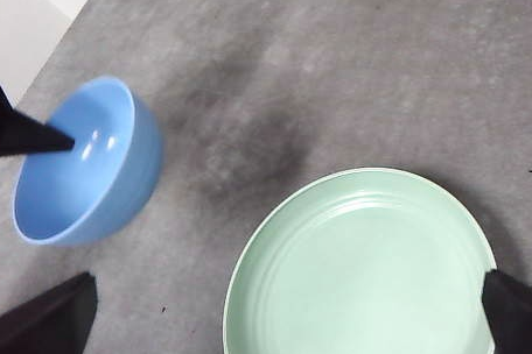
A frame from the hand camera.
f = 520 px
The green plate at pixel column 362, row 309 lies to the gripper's right.
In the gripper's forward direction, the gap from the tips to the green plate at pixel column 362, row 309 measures 7.8 in.
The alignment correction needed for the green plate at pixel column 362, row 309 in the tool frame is 2.0 in to the right and 6.1 in down.
